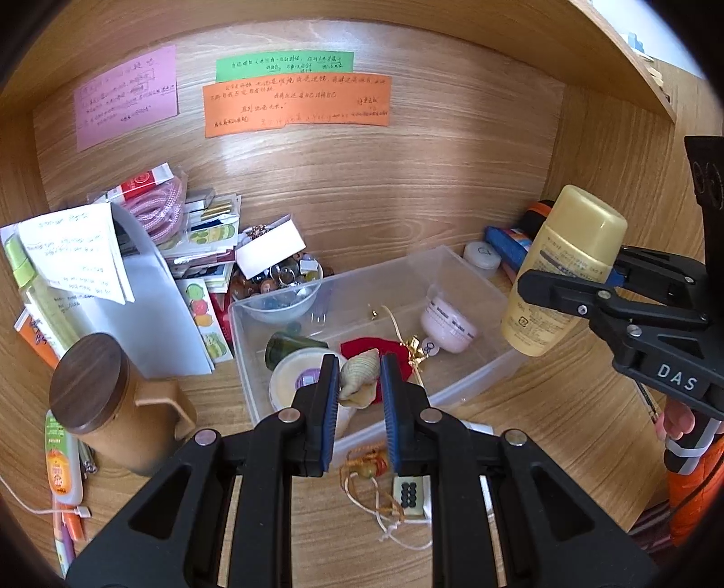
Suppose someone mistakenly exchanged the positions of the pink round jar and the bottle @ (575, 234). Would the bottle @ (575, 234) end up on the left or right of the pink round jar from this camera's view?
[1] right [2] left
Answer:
2
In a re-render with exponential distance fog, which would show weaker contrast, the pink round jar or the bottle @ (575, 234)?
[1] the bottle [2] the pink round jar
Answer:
2
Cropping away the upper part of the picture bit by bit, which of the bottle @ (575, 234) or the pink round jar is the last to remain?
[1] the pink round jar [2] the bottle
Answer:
1
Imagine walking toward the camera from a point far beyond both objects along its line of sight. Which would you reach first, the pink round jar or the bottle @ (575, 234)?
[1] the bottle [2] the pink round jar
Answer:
2
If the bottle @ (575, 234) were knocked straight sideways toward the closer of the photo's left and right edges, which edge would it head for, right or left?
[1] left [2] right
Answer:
2
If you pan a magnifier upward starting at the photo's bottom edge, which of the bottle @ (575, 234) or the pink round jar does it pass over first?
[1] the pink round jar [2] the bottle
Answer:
1
